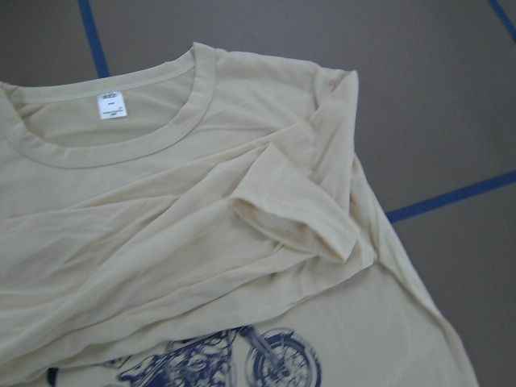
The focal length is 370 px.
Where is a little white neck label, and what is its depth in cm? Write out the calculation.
Position in the image: (111, 106)
Opposite edges: (98, 107), (123, 103)
Size in pixels = sqrt((123 - 98)^2 + (107 - 103)^2) = 25 px
Actual size ≈ 2.1 cm
Depth = focal length * actual size / size in pixels = 370 * 2.1 / 25 = 31.1 cm
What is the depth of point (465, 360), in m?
0.277
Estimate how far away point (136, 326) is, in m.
0.266
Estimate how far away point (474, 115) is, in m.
0.343
